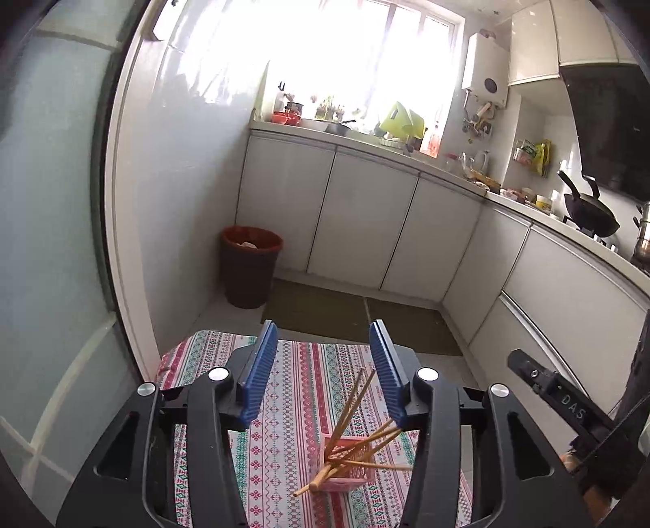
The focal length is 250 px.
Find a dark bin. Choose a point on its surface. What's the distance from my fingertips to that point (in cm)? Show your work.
Where the fingertips would meet: pixel (324, 331), depth ≈ 13.1 cm
Dark bin: pixel (247, 268), depth ≈ 96.3 cm
Ahead = object depth - fingertip depth = 96.3 - 13.1 = 83.2 cm
Right of the fingertips ≈ -30.8 cm
Down from the fingertips ≈ -2.5 cm
Straight-line distance = sqrt(ahead^2 + right^2 + down^2) = sqrt(83.2^2 + (-30.8)^2 + (-2.5)^2) = 88.8 cm
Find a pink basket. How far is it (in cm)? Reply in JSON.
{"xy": [360, 479], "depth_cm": 23.8}
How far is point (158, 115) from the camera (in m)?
0.36
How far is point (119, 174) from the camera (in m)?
0.21
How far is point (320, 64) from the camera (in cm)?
129.1
